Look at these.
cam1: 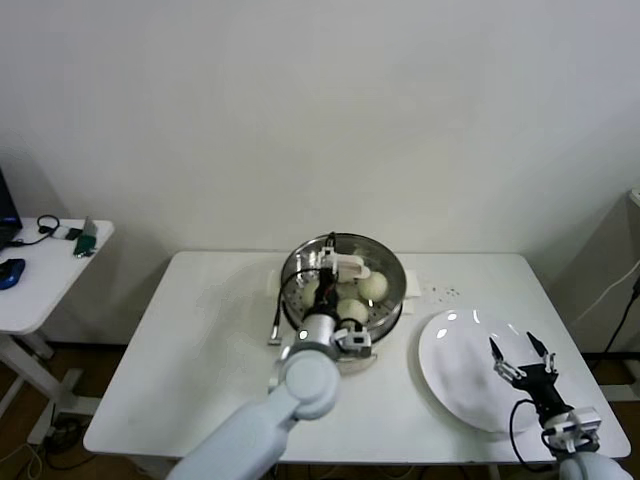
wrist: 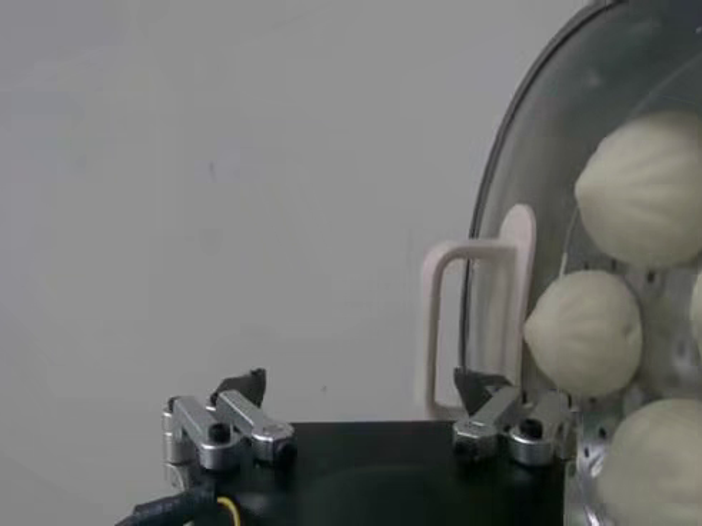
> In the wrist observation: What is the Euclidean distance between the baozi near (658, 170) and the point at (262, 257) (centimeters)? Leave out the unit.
35.8
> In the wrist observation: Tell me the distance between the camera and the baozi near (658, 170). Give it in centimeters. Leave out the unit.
22.3
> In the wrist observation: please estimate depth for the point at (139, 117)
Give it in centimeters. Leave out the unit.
48.7
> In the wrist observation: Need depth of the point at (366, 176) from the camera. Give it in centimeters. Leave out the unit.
49.9
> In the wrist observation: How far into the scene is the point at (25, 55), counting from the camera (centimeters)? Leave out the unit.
48.2
